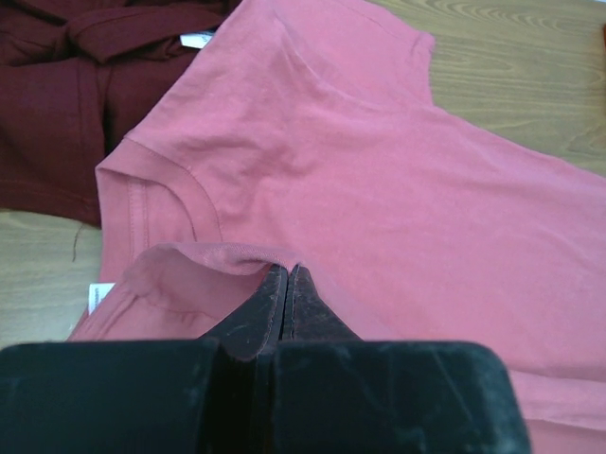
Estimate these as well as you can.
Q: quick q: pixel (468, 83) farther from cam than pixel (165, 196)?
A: Yes.
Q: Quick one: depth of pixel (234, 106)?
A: Roughly 0.252 metres.
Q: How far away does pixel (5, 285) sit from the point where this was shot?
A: Roughly 0.233 metres.
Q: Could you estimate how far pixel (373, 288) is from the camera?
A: Roughly 0.304 metres.
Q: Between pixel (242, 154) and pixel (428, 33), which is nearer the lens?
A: Pixel (242, 154).
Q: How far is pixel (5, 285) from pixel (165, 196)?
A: Roughly 0.113 metres.
